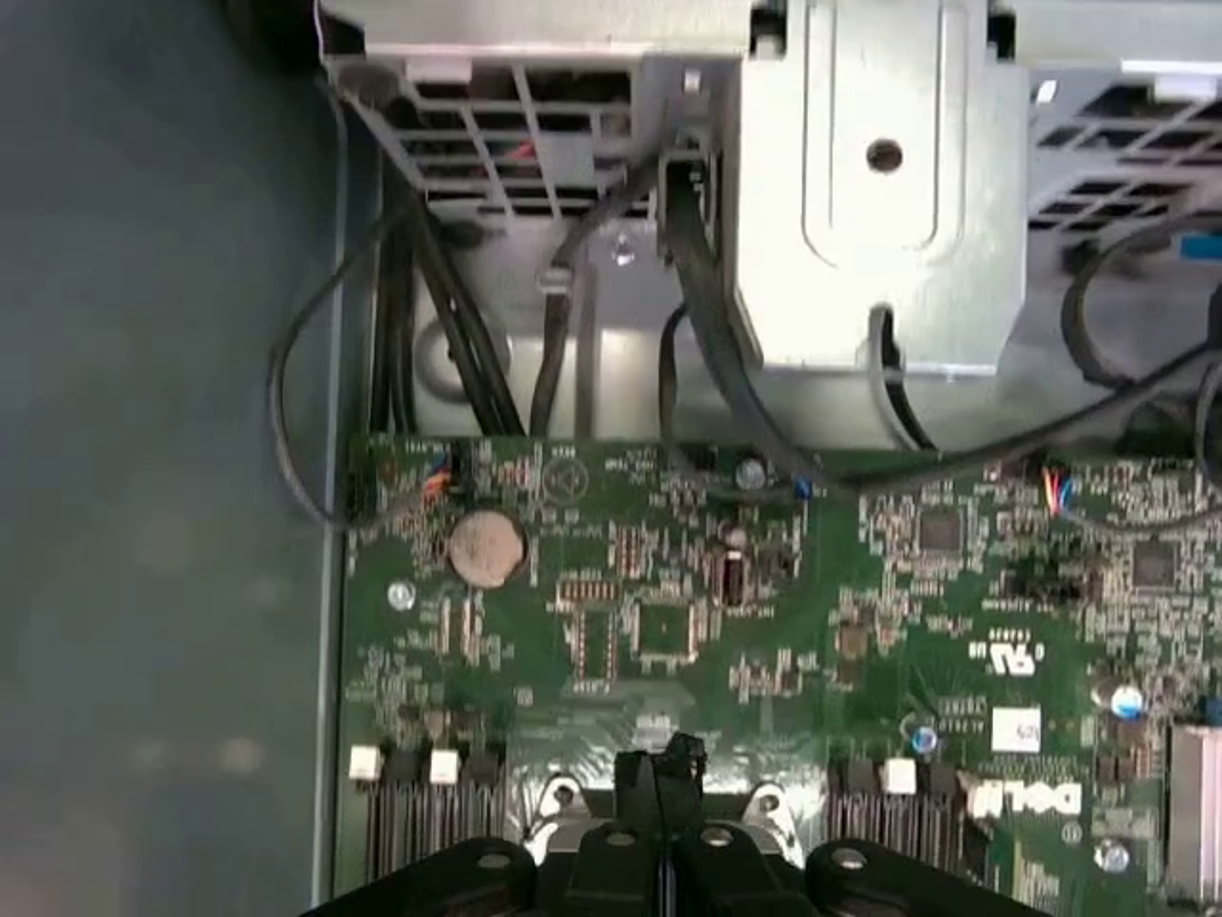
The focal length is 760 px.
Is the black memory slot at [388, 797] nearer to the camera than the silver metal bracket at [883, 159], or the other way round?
the silver metal bracket
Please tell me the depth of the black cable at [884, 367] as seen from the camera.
127 mm
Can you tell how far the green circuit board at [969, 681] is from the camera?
205 mm
